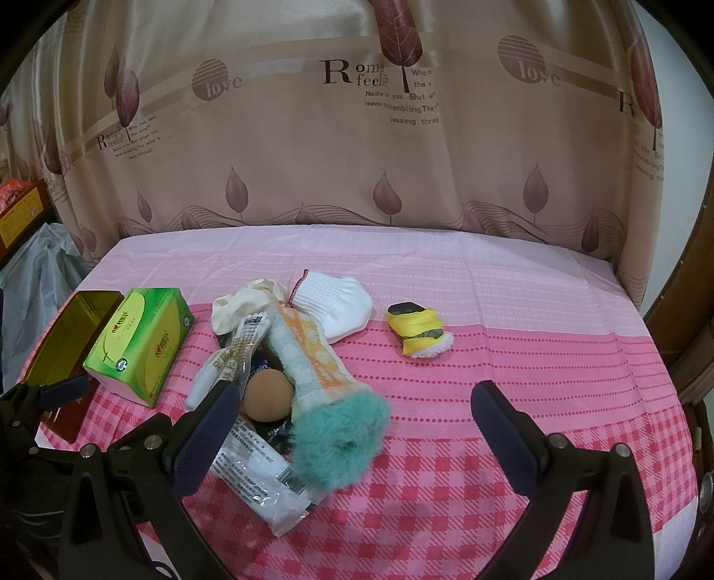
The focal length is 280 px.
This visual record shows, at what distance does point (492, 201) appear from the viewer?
1.293 ft

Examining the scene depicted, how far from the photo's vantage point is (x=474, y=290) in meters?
0.342

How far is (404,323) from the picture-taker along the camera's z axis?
274 mm

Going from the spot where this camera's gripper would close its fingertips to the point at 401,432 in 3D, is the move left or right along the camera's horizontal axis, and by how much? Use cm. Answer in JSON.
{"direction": "right", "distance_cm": 3.9}

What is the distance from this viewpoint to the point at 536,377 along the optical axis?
244 millimetres

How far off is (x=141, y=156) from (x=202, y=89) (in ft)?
0.709

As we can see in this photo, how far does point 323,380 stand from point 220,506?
0.149 meters

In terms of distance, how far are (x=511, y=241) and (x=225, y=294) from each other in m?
0.469

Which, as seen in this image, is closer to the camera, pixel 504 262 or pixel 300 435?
pixel 300 435

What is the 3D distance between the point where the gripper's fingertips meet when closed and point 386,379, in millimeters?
139

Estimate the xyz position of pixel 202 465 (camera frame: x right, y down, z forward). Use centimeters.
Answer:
(-5.0, 5.3, 6.8)

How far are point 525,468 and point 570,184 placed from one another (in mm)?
491

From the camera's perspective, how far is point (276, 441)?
0.197 meters

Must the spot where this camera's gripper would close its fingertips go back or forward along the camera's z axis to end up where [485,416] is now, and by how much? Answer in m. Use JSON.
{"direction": "back", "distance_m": 0.039}

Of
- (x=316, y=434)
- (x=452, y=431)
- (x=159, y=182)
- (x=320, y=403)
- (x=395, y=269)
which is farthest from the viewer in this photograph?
(x=159, y=182)

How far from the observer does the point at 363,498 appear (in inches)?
7.05

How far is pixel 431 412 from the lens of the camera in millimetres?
232

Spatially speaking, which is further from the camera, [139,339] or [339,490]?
[139,339]

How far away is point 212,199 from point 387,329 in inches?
16.53

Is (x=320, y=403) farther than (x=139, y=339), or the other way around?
(x=139, y=339)

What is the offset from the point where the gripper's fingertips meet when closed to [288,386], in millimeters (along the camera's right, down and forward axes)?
(-55, 30, 78)

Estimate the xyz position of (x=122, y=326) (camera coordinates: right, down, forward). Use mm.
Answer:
(-266, 27, 229)

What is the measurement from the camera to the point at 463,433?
0.214 meters

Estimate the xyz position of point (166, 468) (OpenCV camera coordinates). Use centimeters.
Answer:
(-5.3, 4.6, 5.3)

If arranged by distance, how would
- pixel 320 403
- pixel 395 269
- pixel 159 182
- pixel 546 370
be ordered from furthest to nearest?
pixel 159 182 → pixel 395 269 → pixel 546 370 → pixel 320 403

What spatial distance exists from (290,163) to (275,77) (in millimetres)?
151

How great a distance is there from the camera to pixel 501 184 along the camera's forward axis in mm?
373
